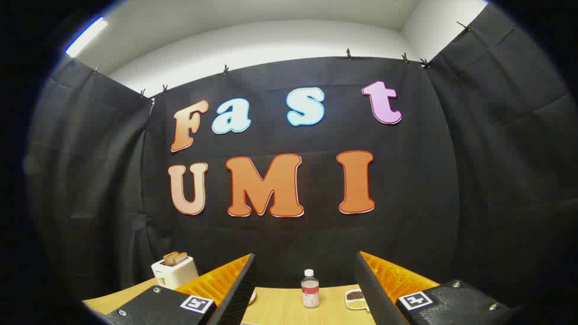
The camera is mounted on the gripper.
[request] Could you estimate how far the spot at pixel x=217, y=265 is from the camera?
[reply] approximately 75.9 cm
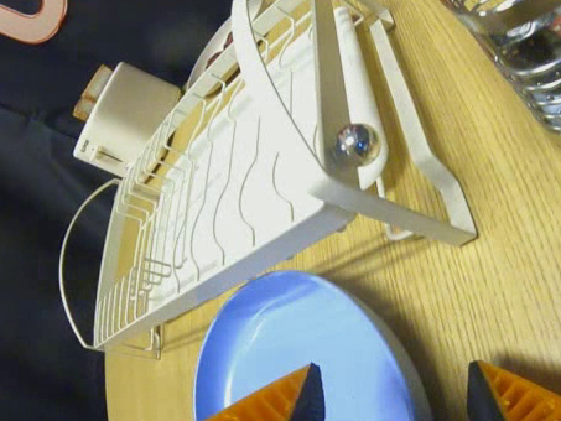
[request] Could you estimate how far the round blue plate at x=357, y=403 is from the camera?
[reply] approximately 19.2 cm
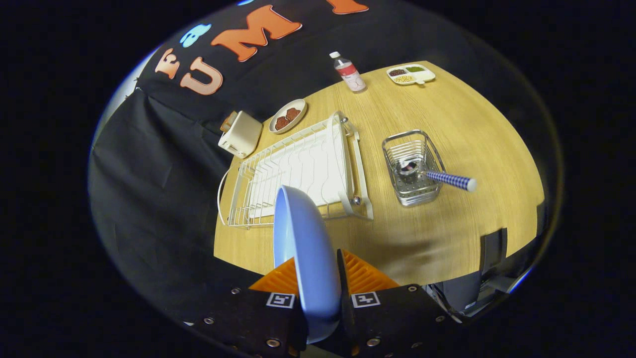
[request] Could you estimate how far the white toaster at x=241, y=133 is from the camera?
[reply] approximately 58.5 cm
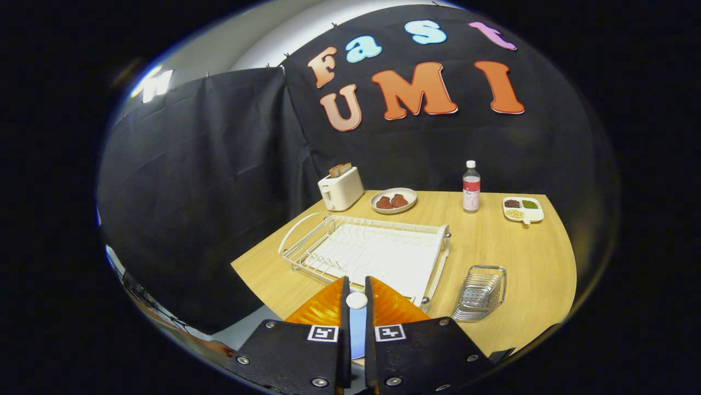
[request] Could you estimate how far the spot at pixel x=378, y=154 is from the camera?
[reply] approximately 87.5 cm
